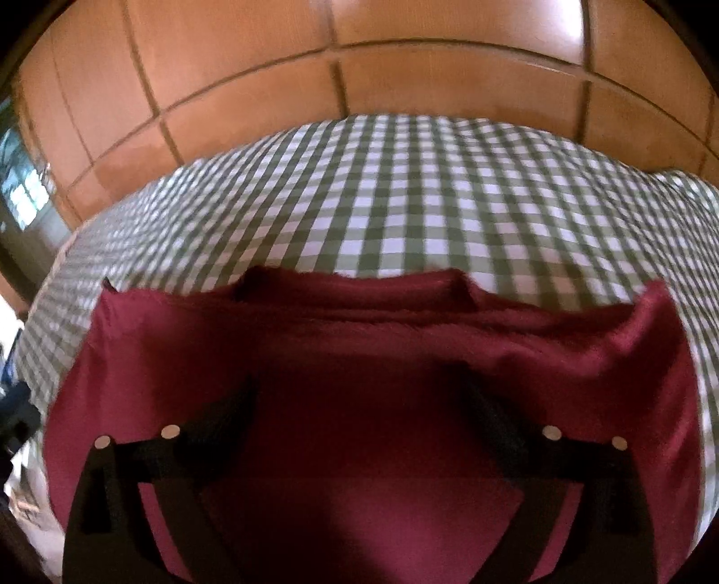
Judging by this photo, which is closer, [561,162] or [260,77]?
[561,162]

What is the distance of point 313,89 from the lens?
1.104 feet

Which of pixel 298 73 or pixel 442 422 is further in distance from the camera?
pixel 298 73

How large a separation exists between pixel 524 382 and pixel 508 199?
0.173 metres

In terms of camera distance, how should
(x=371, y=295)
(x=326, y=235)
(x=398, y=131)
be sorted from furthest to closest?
(x=398, y=131), (x=326, y=235), (x=371, y=295)

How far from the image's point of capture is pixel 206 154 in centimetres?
45.0

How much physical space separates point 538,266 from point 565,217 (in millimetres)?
79

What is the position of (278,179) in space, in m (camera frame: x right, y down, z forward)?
(-0.090, -0.138, 0.285)

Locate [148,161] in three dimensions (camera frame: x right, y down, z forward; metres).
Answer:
(-0.508, -0.337, 0.462)

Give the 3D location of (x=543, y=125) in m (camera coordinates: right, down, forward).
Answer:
(0.290, -0.274, 0.296)

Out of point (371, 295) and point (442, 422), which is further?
point (371, 295)

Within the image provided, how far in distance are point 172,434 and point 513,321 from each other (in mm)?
154

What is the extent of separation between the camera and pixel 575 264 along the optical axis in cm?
15.9

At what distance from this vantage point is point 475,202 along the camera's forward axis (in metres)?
0.208

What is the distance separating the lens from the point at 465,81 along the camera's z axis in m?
0.282

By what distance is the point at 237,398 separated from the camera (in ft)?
0.313

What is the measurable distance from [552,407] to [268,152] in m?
0.403

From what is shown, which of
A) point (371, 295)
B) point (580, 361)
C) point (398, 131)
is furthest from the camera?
point (398, 131)

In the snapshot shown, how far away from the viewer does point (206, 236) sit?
254 millimetres

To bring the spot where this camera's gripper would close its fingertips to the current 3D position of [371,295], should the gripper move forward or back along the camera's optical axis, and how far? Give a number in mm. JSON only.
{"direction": "forward", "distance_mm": 29}

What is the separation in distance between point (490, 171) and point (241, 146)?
0.398 metres

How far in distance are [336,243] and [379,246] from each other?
0.106 feet

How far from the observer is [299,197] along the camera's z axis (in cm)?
25.0

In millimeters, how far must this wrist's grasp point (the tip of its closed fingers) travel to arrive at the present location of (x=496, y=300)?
86

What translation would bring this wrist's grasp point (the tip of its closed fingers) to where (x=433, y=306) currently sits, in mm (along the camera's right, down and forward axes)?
(40, -33, 20)

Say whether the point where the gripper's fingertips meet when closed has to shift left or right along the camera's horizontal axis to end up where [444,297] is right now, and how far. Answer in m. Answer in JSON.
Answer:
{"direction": "right", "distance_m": 0.047}

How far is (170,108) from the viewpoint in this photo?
0.357 metres
